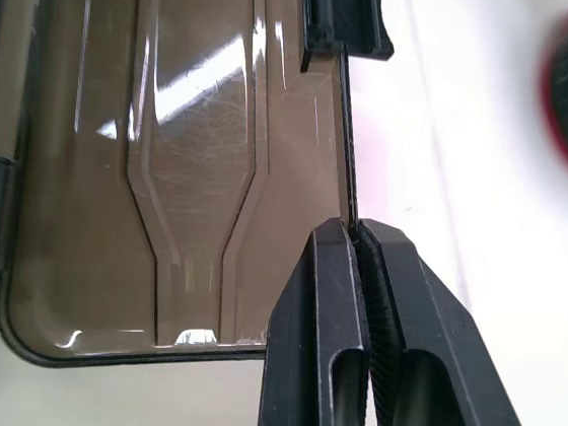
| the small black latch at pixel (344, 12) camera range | 4 in |
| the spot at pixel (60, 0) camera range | 5 in |
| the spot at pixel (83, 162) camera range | 5 in |
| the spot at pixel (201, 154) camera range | 5 in |
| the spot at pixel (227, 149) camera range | 5 in |
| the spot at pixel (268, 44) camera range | 5 in |
